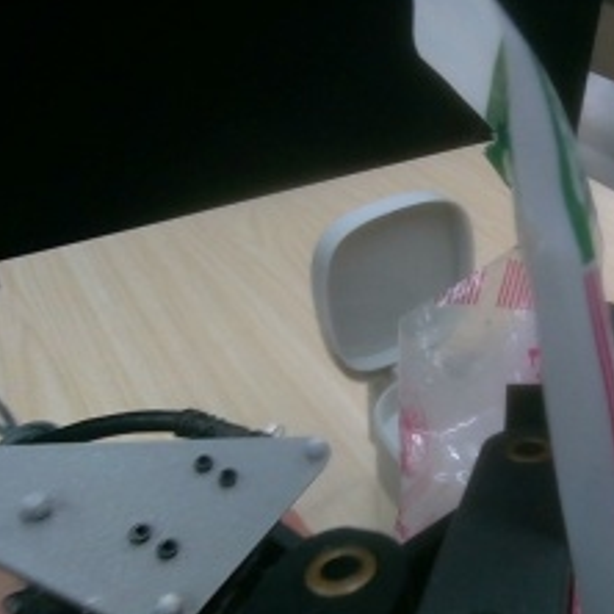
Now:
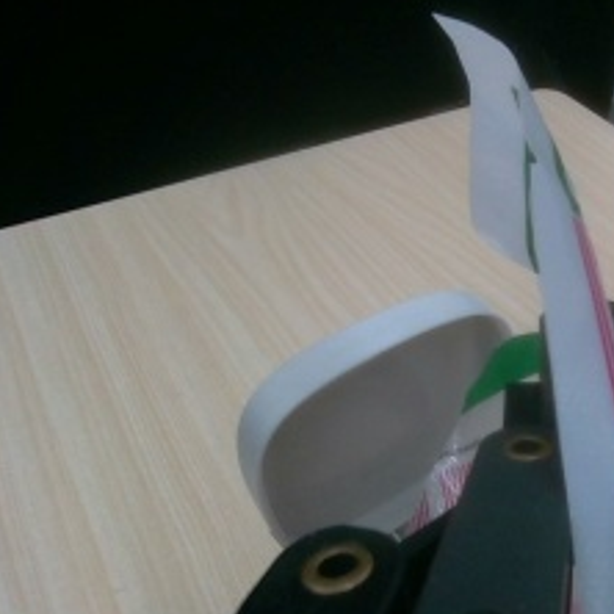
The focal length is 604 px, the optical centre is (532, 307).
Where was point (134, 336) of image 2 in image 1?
[183, 314]
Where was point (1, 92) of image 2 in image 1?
[52, 153]
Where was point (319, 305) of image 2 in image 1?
hidden
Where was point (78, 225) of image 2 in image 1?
[132, 241]
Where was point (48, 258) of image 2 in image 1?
[110, 264]
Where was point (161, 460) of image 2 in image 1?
[213, 394]
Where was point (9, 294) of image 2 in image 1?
[82, 289]
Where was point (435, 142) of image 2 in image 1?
[417, 178]
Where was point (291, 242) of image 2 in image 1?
[304, 249]
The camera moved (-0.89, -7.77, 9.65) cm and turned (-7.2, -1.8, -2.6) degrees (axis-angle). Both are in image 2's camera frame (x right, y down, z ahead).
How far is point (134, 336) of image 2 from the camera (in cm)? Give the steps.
Same point in image 1: (183, 314)
Lens distortion: small
Without the rotation = (183, 314) rotated by (7.2, 1.8, 2.6) degrees = (207, 223)
Shift in y = 223 - 336 = -113 px
Pixels from centre = 223 - 307 = -84 px
Depth = (focal length * move down - pixels from centre * move ahead) / shift = (604 * (-7.77) - (-84) * 9.65) / (-113) = (-4693.08 - (-810.6)) / (-113) = -3882.48 / (-113) = 34.4 cm
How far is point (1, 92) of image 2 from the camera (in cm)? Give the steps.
Same point in image 1: (52, 153)
Lens distortion: small
Without the rotation = (52, 153) rotated by (7.2, 1.8, 2.6) degrees = (72, 52)
Shift in x = 72 - 1 = 71 px
Pixels from centre = 72 - 532 = -460 px
Depth = (focal length * move right - pixels from centre * move ahead) / shift = (604 * (-0.89) - (-460) * 9.65) / 71 = (-537.56 - (-4439)) / 71 = 3901.44 / 71 = 54.9 cm
